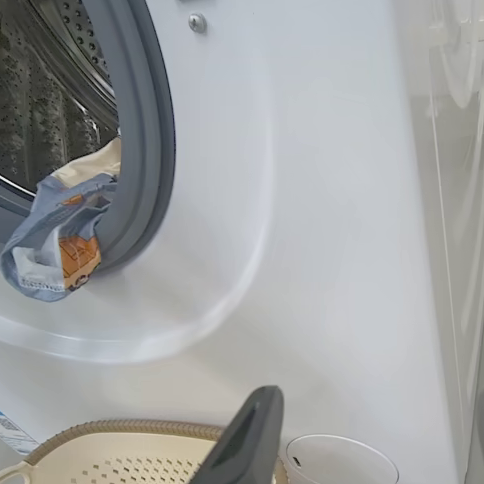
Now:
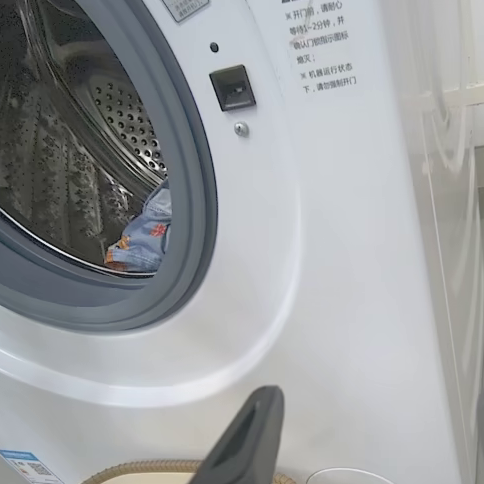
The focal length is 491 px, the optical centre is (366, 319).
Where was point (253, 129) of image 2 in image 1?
[211, 23]
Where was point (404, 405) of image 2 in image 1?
[393, 369]
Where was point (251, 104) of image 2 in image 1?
out of view
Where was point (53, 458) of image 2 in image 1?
[18, 413]
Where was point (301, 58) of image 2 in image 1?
out of view
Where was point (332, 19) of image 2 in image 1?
out of view
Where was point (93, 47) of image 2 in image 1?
out of view
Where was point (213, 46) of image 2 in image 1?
out of view
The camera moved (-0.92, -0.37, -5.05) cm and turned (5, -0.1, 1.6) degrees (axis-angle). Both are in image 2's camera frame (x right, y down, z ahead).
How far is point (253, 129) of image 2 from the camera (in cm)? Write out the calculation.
In image 1: (211, 23)
Lens distortion: small
With the camera's turn undone = (211, 23) rotated by (-5, 0.1, -1.6) degrees = (212, 83)
Shift in y = 83 - 129 = -46 px
Pixels from centre = 83 - 319 = -236 px
Depth = (focal length * move down - pixels from centre * move ahead) / shift = (491 * (-0.37) - (-236) * (-5.05)) / (-46) = (-181.67 - 1191.8) / (-46) = -1373.47 / (-46) = 29.9 cm
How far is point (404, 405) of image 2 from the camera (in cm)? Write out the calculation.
In image 1: (393, 369)
Lens distortion: small
With the camera's turn undone = (393, 369) rotated by (-5, 0.1, -1.6) degrees = (396, 412)
Shift in x = 396 - 404 = -8 px, too small to triangulate
Depth by eye ~ 38.7 cm
